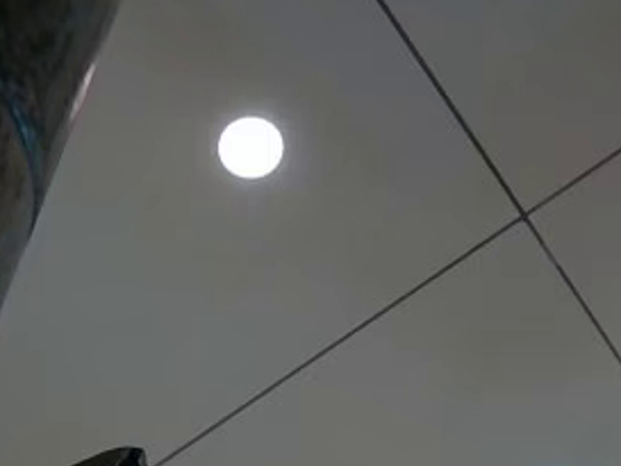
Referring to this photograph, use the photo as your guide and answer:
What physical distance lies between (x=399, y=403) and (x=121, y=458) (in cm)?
75.8

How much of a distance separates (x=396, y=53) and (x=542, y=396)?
33.7 cm

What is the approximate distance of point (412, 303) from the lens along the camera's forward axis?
31.76 inches

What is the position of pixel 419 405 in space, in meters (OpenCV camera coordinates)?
(0.100, 0.158, 0.840)

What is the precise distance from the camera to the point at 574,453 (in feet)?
2.837

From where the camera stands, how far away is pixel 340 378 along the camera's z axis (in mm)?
829

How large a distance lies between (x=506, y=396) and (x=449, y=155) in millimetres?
232

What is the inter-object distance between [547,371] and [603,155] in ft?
0.652

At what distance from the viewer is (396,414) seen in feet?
2.765

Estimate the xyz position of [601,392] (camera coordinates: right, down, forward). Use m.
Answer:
(0.268, 0.146, 0.842)

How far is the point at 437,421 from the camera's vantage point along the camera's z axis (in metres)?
0.847

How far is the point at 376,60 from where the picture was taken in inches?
29.06

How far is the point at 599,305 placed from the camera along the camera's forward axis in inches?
32.05

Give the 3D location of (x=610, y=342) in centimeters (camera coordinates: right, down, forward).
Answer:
(26.9, 9.8, 82.7)

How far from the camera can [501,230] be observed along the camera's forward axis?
0.793 meters

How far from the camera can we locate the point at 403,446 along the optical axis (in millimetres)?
856
